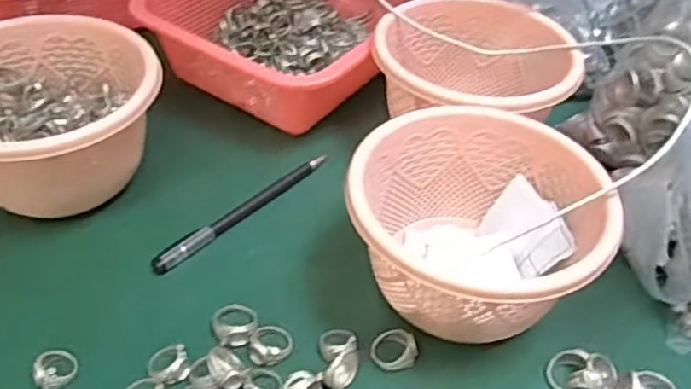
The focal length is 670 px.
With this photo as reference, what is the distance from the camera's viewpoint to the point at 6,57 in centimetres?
48.2

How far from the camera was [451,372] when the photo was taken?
38.6 centimetres

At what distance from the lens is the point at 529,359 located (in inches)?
15.37

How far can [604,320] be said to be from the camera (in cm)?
41.4

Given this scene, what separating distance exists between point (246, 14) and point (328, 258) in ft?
0.91

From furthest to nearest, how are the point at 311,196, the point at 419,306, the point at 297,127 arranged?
the point at 297,127 > the point at 311,196 > the point at 419,306

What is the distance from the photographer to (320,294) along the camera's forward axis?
423 mm

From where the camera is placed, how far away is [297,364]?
385mm

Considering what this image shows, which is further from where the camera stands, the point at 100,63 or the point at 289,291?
the point at 100,63

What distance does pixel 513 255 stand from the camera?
1.413 ft

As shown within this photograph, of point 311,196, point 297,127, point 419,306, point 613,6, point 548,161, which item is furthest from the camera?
point 613,6

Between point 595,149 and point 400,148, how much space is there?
18.2 centimetres

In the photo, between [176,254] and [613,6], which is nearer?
[176,254]

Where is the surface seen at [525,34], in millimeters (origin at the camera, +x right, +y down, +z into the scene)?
(141, -125, 523)

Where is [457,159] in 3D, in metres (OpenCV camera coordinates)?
(0.075, -0.024, 0.445)

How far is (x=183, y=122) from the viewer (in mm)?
539

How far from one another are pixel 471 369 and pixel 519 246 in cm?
8.9

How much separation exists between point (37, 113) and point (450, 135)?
0.29 m

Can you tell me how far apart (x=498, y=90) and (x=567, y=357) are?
0.833ft

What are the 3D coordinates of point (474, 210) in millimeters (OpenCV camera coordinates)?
(89, 11, 460)

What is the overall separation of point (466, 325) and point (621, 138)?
0.22m

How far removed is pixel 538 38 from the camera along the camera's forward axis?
1.696ft

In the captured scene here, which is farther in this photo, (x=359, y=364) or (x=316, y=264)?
(x=316, y=264)
